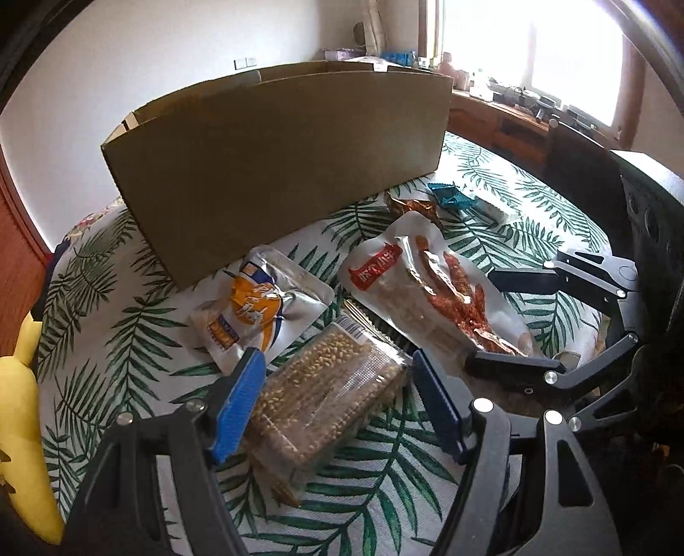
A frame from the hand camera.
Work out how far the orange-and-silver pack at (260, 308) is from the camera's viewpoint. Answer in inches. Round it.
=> About 6 inches.
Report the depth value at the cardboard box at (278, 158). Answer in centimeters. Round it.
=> About 15 centimeters.
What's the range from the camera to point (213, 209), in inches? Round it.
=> About 6 inches.
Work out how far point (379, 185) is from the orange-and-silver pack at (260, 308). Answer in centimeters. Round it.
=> About 17 centimeters.
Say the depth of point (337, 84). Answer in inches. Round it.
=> About 5 inches.
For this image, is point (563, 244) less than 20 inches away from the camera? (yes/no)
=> Yes.
